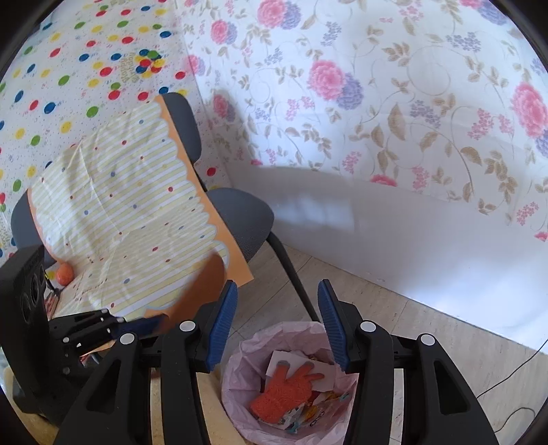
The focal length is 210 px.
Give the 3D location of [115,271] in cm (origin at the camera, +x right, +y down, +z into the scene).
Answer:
(-35.0, 8.3, 35.7)

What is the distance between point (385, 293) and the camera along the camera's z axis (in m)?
0.680

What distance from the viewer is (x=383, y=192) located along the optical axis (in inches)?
19.65

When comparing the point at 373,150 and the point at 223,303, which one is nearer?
the point at 223,303

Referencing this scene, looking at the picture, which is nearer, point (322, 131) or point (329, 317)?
point (329, 317)

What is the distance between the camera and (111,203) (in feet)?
1.528

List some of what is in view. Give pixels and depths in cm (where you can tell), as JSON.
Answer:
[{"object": "orange knitted glove", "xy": [286, 390], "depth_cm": 35.4}, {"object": "small orange ball", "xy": [64, 273]}]

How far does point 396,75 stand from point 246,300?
0.881 metres

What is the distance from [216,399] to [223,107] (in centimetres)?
92.2

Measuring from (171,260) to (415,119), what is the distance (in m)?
0.564

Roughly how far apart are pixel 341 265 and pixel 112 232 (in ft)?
2.720

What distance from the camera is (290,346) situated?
43.5cm

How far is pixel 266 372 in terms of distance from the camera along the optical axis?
43.6 centimetres

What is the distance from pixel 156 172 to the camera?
20.54 inches

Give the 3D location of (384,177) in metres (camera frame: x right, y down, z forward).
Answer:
(0.272, -0.143, 0.471)

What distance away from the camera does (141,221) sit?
1.769 feet

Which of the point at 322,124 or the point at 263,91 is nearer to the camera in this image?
the point at 322,124

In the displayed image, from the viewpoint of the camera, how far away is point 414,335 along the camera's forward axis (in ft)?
1.712
